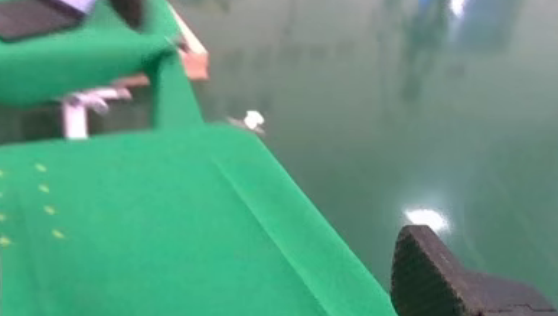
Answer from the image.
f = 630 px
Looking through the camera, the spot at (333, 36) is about 303 cm away.
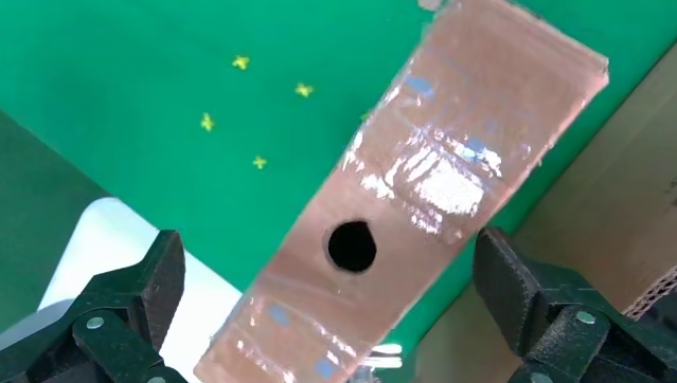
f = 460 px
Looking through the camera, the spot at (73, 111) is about 43 cm away.
